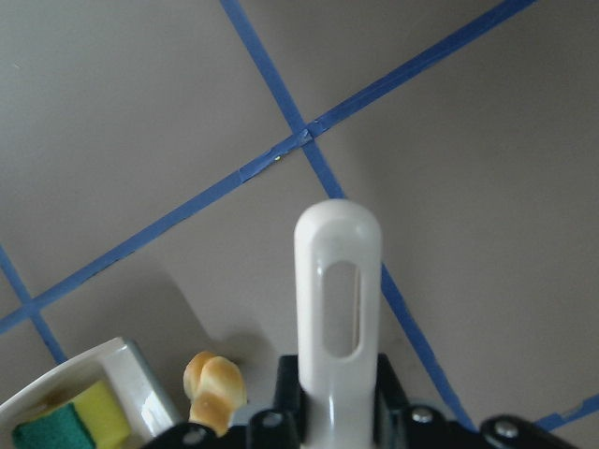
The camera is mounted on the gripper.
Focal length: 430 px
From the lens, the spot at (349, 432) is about 138 mm away.
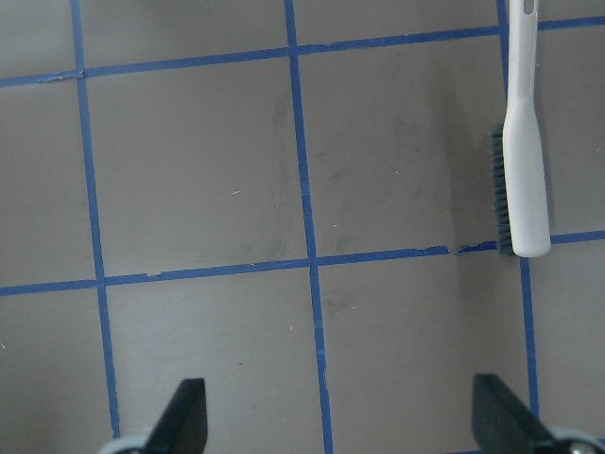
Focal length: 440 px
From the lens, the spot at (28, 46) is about 498 mm away.
